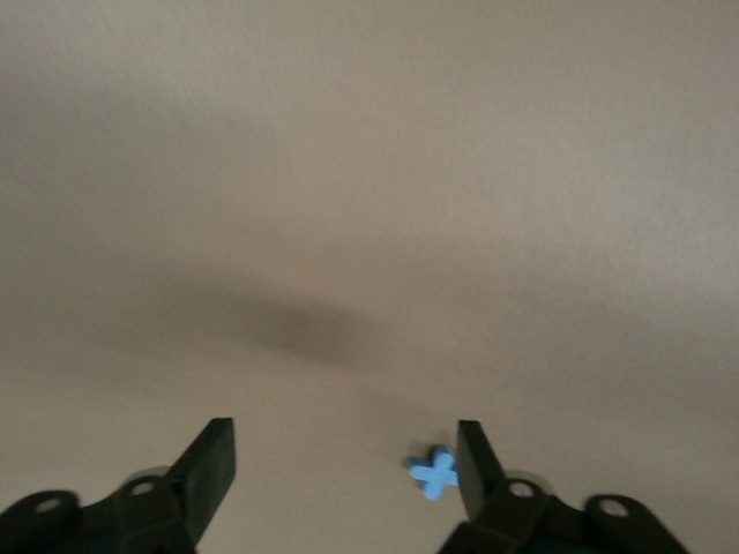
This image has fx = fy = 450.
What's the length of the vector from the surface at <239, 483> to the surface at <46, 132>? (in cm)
They're about 20 cm apart.
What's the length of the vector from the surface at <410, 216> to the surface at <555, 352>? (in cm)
They're about 10 cm apart.
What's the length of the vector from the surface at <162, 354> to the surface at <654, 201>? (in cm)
They're about 25 cm apart.
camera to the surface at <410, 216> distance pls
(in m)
Roughly 0.21 m from the viewpoint.
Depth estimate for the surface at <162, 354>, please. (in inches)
The surface at <162, 354> sits about 9 in away.
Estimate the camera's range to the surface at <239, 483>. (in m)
That's 0.24 m.
